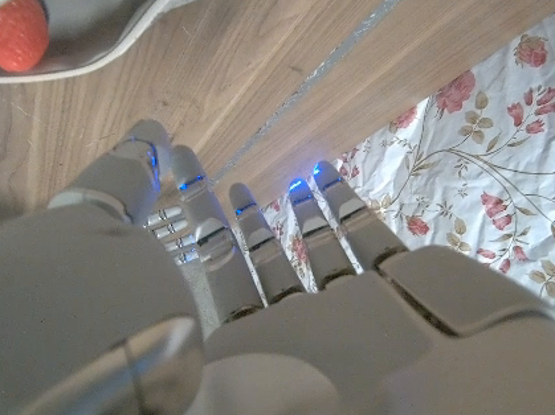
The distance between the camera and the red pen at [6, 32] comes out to 0.17 m.
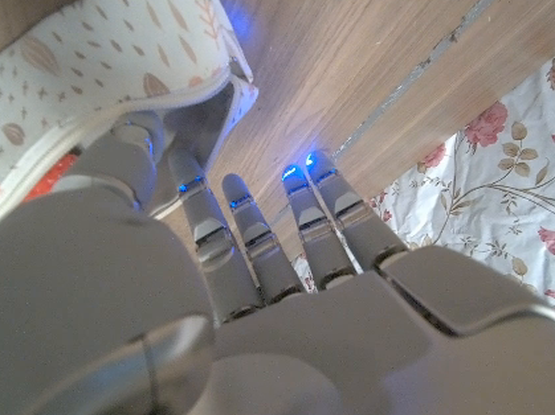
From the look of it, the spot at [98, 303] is 0.05 m from the camera.
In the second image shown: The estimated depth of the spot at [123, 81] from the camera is 0.11 m.
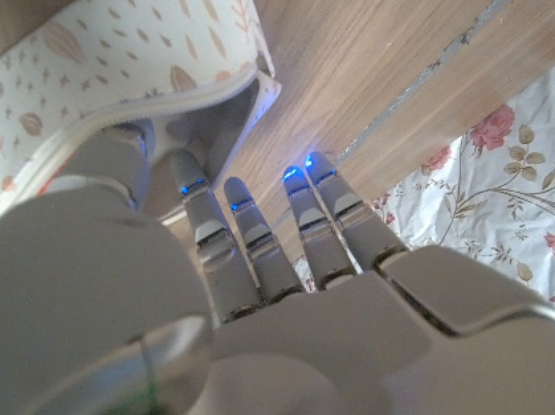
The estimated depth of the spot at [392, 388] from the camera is 0.05 m.
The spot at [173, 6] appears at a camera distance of 0.11 m.
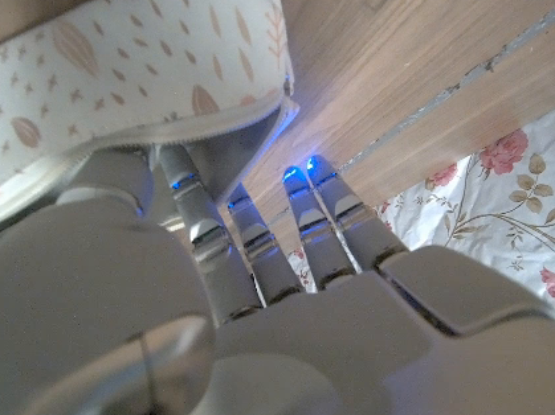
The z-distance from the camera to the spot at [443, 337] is 0.06 m.
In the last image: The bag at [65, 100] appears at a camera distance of 0.10 m.
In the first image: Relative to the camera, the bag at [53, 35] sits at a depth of 0.21 m.
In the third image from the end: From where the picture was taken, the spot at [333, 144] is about 0.31 m away.
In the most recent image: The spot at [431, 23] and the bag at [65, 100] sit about 0.18 m from each other.
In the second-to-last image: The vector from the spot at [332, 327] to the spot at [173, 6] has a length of 0.11 m.
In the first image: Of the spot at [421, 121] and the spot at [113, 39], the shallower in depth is the spot at [113, 39].
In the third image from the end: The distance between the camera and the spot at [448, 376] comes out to 0.05 m.
